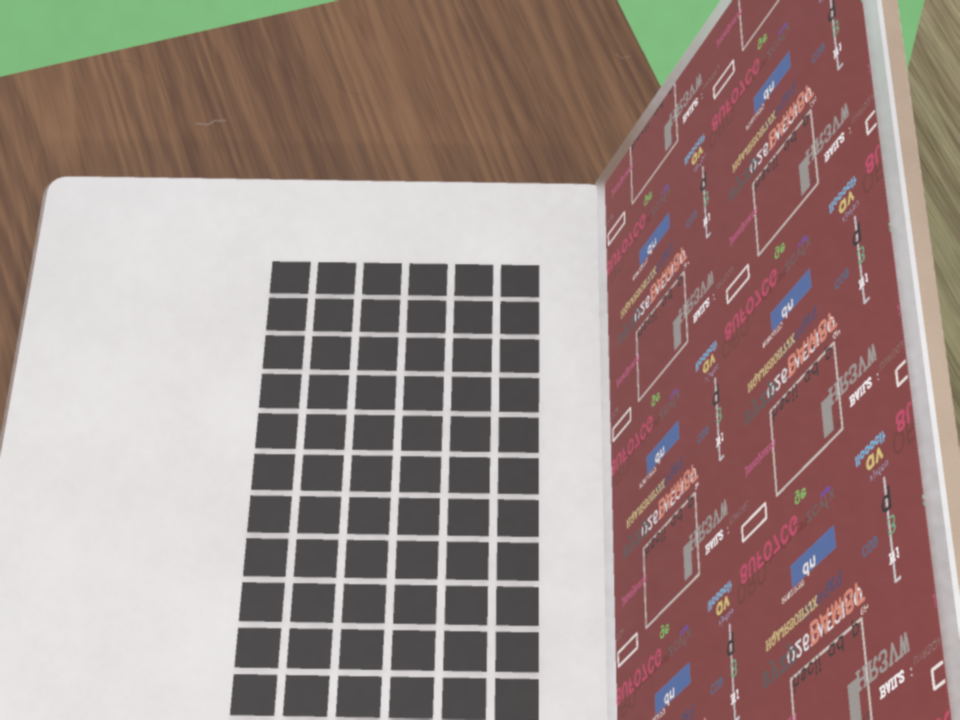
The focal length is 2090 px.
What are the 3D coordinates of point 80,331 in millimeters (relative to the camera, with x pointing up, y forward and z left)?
(12, 848, 162)

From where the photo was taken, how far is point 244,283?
2.830 feet

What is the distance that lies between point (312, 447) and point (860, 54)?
0.883ft

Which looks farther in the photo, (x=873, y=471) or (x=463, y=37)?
(x=463, y=37)

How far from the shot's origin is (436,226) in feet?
2.888

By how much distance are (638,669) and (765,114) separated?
7.90 inches

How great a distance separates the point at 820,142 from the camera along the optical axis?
690mm

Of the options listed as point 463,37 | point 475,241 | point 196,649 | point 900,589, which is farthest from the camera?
point 463,37

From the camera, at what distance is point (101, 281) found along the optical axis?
2.831 ft

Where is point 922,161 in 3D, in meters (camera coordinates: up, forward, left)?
(0.113, 1.185, -0.251)

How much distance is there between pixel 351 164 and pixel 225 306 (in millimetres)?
100

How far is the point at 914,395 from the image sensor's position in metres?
0.593

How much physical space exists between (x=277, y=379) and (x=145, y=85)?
0.185 m

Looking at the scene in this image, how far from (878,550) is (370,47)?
44.6cm

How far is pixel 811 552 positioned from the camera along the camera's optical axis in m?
0.630

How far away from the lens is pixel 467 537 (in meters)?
0.793

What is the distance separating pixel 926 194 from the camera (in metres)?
1.192

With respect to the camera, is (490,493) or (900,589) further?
(490,493)

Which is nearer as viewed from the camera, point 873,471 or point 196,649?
point 873,471

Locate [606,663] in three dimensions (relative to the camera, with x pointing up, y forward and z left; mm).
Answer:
(-111, 762, -46)

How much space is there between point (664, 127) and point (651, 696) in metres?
0.238

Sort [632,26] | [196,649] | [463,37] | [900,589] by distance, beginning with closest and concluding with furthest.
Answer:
[900,589], [196,649], [463,37], [632,26]

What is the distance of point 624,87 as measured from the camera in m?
0.943
